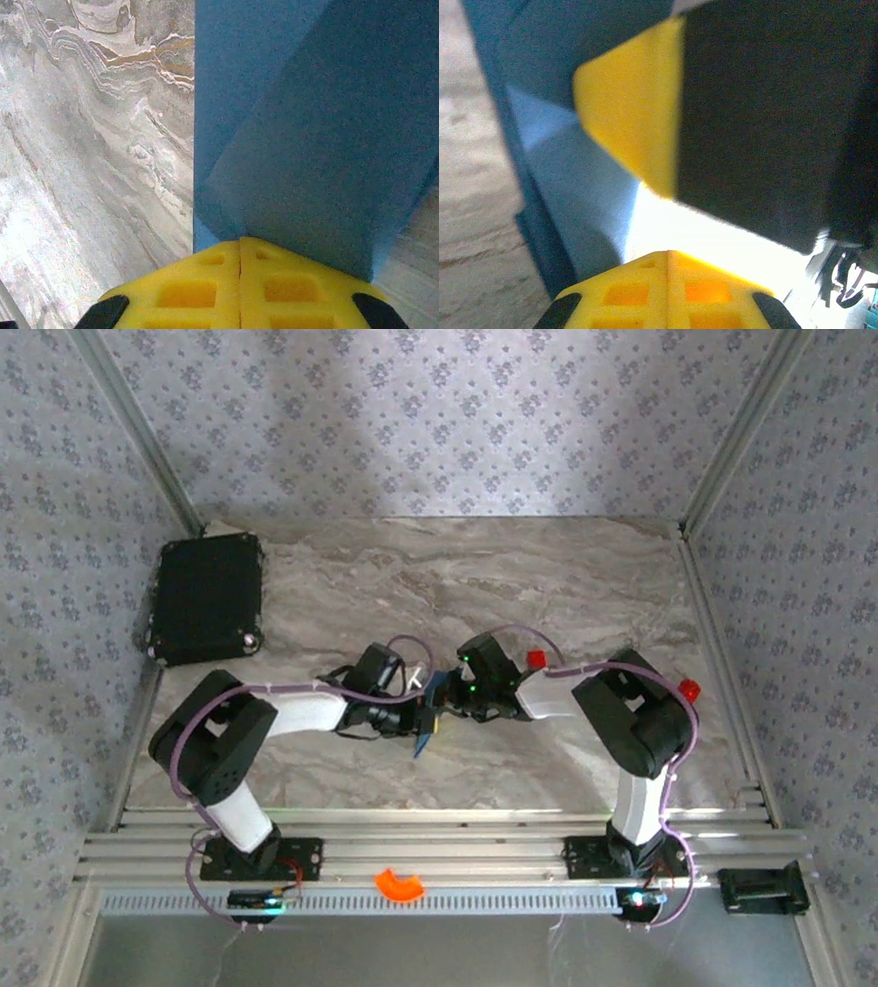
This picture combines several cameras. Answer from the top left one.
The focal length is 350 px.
Distance between end-effector fingertips and the sheet at pixel (327,114)? Tell me briefly.
Answer: approx 4.7 centimeters
